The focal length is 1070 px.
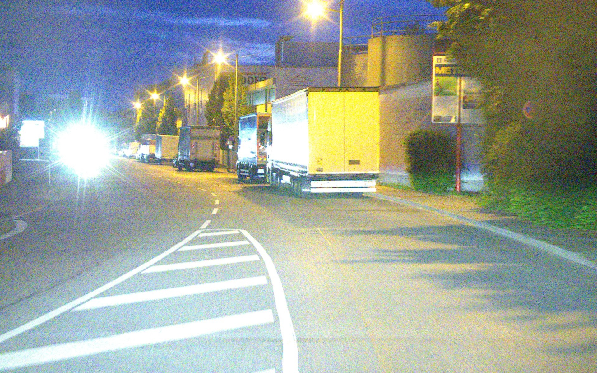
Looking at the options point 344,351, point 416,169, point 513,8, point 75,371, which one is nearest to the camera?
point 75,371

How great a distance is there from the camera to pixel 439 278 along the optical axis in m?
13.8

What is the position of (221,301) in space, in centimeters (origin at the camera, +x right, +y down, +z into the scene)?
(-80, 126, 1137)

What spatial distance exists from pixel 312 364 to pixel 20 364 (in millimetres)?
2174

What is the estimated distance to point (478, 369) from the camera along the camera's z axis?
787 cm

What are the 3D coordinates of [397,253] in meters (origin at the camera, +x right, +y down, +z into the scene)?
(1.62, 1.13, 17.11)

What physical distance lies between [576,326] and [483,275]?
4208 mm

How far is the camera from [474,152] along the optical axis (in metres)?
40.9

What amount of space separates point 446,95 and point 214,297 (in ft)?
88.1

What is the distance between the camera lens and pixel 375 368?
7.87 meters

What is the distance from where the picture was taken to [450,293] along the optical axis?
12316 millimetres

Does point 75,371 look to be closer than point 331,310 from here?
Yes

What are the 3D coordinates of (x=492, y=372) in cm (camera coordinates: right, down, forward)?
(143, 137, 773)

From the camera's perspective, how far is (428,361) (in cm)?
810

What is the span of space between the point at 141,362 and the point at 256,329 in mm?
1760

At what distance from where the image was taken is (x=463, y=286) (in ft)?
42.6

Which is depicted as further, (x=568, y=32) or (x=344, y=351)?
(x=568, y=32)

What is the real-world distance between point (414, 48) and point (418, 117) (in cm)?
1309

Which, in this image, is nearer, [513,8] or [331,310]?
[331,310]

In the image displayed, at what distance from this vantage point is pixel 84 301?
11284 millimetres

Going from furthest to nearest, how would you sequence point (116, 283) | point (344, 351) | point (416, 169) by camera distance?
1. point (416, 169)
2. point (116, 283)
3. point (344, 351)

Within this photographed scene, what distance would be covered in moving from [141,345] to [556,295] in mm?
5542

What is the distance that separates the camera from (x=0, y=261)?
1563 cm
